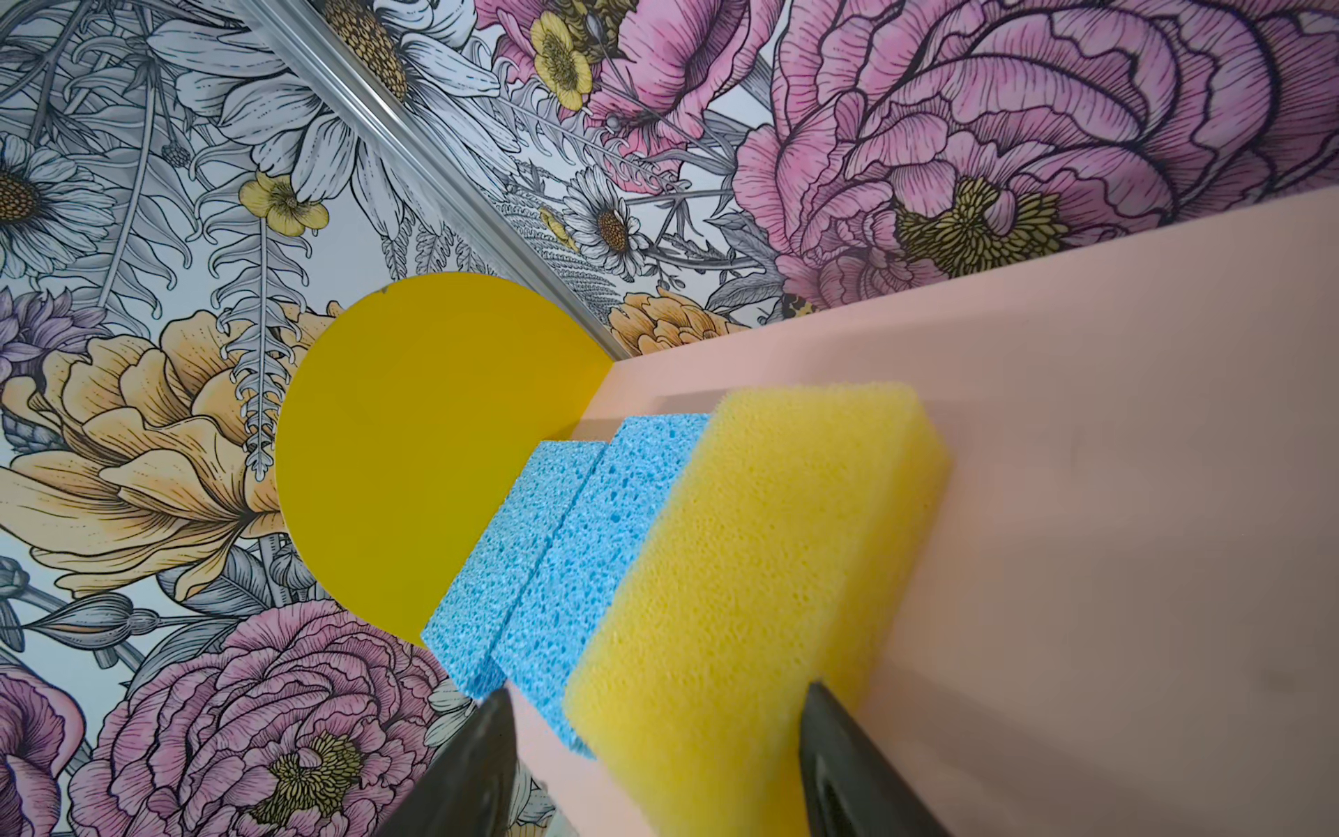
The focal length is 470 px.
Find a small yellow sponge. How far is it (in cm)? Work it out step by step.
Position in the image: (760, 591)
Opposite edges: (641, 554), (879, 649)
Span in pixels = sqrt((879 - 641)**2 + (649 - 554)**2) = 256 px
True span ~ 6.8 cm
Distance from the camera = focal length * true span / span in pixels = 470 * 6.8 / 256 = 12.5 cm
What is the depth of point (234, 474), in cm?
47.3
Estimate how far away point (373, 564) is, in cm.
23.9
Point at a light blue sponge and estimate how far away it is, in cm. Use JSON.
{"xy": [471, 614], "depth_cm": 22.7}
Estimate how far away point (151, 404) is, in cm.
43.5
